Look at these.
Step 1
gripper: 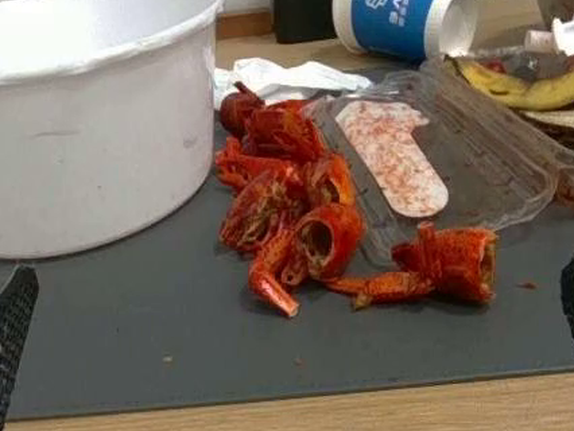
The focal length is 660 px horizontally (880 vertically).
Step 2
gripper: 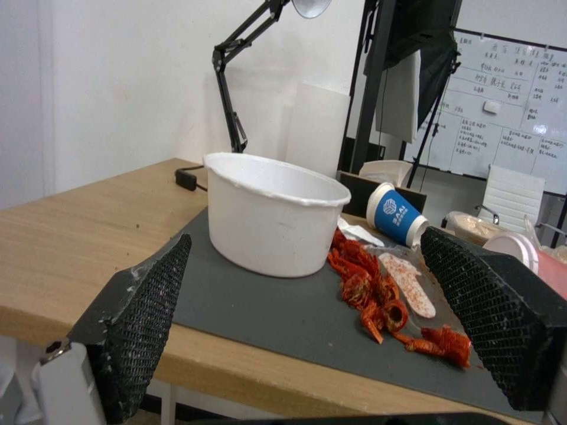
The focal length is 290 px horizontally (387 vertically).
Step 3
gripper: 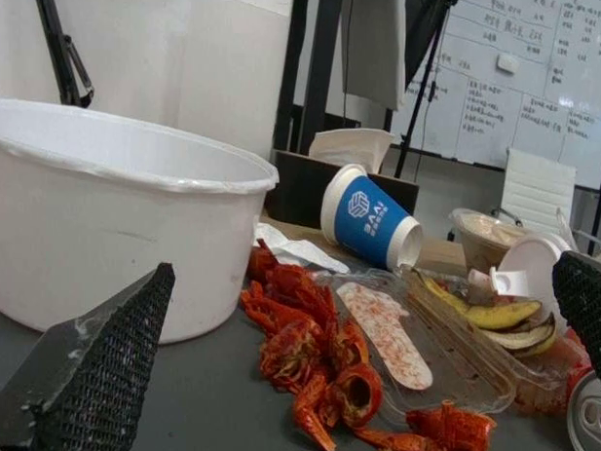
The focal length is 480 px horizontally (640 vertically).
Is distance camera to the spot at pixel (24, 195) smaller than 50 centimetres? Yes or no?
Yes
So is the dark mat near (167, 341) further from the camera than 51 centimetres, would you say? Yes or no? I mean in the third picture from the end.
No
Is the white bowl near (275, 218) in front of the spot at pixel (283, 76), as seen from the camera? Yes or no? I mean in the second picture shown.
Yes
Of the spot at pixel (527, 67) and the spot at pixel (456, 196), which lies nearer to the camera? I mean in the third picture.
Looking at the spot at pixel (527, 67) and the spot at pixel (456, 196), what sits nearer the lens is the spot at pixel (527, 67).
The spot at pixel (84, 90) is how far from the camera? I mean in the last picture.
Along the camera's viewing axis, the spot at pixel (84, 90) is 63.7 centimetres out.
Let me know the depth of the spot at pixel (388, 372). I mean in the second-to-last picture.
Looking through the camera, the spot at pixel (388, 372) is about 26.7 centimetres away.
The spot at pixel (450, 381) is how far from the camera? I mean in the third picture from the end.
Looking through the camera, the spot at pixel (450, 381) is about 25.9 centimetres away.
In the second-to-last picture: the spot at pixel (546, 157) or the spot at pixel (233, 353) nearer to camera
Comparing the spot at pixel (546, 157) with the spot at pixel (233, 353), the nearer to the camera is the spot at pixel (233, 353).
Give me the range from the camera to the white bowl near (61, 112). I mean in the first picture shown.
Seen from the camera, the white bowl near (61, 112) lies at a depth of 32.6 centimetres.
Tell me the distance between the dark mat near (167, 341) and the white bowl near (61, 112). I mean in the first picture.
The dark mat near (167, 341) and the white bowl near (61, 112) are 10.6 centimetres apart.
